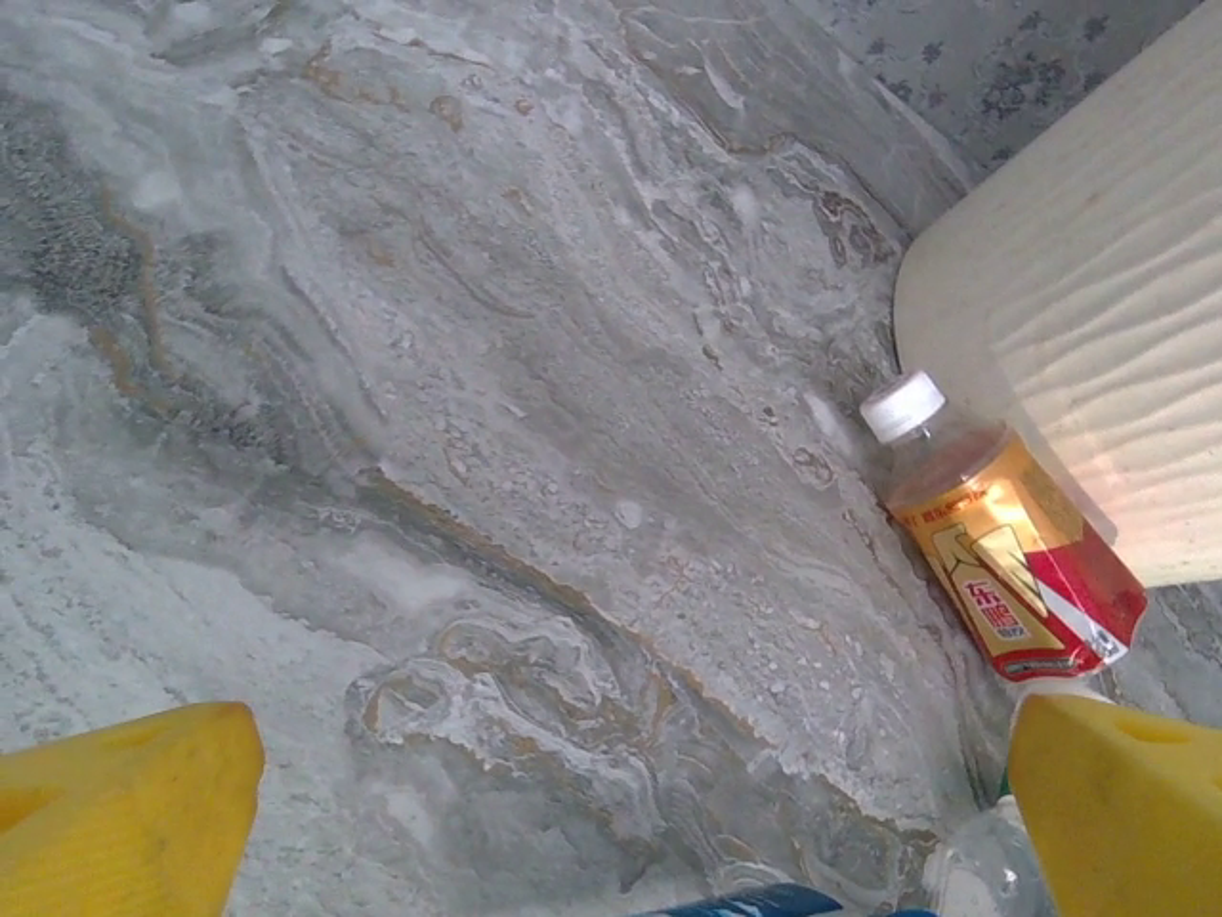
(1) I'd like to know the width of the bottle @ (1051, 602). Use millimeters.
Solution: I'd estimate 57 mm.
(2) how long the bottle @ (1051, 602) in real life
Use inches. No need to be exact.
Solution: I'd put the bottle @ (1051, 602) at 5 in.
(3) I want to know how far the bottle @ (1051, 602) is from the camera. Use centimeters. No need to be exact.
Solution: The bottle @ (1051, 602) sits about 28 cm away.
